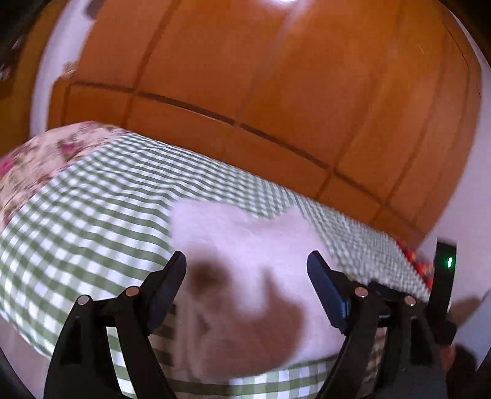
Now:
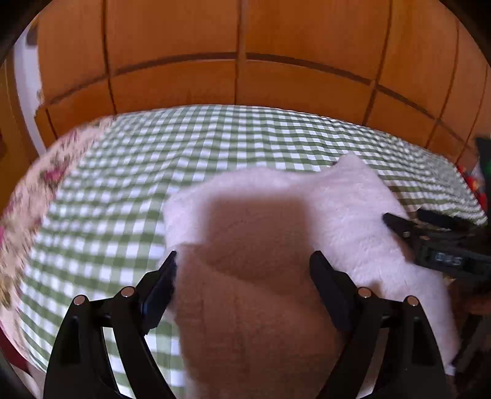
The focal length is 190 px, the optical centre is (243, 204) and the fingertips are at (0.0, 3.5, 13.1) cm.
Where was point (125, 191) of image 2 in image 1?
[131, 190]
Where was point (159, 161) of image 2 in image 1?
[159, 181]
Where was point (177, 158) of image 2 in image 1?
[173, 184]
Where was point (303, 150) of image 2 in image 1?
[260, 207]
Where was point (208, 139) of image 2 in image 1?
[196, 180]
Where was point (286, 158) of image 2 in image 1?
[247, 209]
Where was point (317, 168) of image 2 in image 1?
[267, 220]
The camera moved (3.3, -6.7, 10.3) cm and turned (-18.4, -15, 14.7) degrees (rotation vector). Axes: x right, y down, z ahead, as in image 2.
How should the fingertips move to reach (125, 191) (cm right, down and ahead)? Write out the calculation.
Match in image 1: (131, 190)
Lens distortion: significant, but it mostly cancels in the depth
Corrected for the turn = (131, 190) rotated by (18.4, 15, -14.7) degrees = (179, 153)
Disparity in x = 179 - 125 = 54 px
Pixels from centre = 179 - 243 = -64 px
Depth = (focal length · move right - pixels from centre · move ahead) / disparity = (190 · 3.3 - (-64) · 10.3) / 54 = (627 - (-659.2)) / 54 = 1286.2 / 54 = 23.8 cm
Right of the camera ≈ -17.3 cm
Down from the camera ≈ -1.9 cm
Offset = (right, down, depth) - fingertips = (-17.3, -1.9, 23.8) - (0.0, 3.5, 13.1) = (-17.3, -5.4, 10.7) cm
Would the fingertips close on that exact spot? no
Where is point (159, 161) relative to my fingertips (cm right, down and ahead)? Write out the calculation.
Match in image 1: (159, 181)
Lens distortion: small
Corrected for the turn = (159, 181) rotated by (18.4, 15, -14.7) degrees = (199, 136)
Disparity in x = 199 - 159 = 40 px
Pixels from centre = 199 - 243 = -44 px
Depth = (focal length · move right - pixels from centre · move ahead) / disparity = (190 · 3.3 - (-44) · 10.3) / 40 = (627 - (-453.2)) / 40 = 1080.2 / 40 = 27.0 cm
Right of the camera ≈ -13.1 cm
Down from the camera ≈ -6.8 cm
Offset = (right, down, depth) - fingertips = (-13.1, -6.8, 27.0) - (0.0, 3.5, 13.1) = (-13.1, -10.3, 13.9) cm
Would the fingertips close on that exact spot? no
